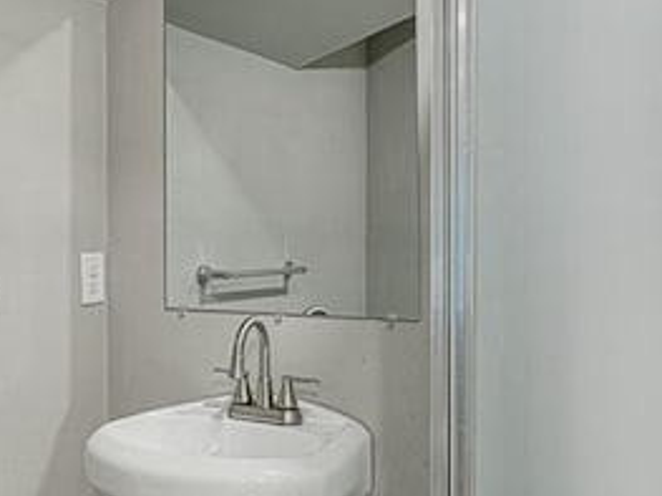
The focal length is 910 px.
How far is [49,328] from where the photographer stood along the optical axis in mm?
2078

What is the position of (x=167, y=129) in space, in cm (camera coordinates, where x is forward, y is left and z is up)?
(215, 40, 28)

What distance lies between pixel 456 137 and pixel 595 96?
0.19 meters

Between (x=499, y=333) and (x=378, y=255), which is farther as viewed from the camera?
(x=378, y=255)

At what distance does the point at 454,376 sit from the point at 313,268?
648 millimetres

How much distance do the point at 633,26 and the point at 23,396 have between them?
1.47 metres

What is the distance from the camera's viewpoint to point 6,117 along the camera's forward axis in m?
1.94

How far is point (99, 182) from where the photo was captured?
2.22m

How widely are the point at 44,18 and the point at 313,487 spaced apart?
1.22m

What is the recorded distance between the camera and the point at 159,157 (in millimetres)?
2158

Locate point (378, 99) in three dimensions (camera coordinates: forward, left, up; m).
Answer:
(1.88, -0.09, 0.30)

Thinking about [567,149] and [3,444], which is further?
[3,444]

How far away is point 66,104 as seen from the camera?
2.11 meters

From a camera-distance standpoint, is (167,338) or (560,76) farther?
(167,338)

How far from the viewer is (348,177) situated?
1929mm

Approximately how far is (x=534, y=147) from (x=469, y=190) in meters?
0.11

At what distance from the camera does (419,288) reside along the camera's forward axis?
185 cm

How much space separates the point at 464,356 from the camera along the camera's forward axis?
138 centimetres

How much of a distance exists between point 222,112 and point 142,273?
44 cm

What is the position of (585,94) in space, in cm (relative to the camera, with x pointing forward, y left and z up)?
(132, -35, 22)

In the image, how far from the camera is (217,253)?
211 centimetres
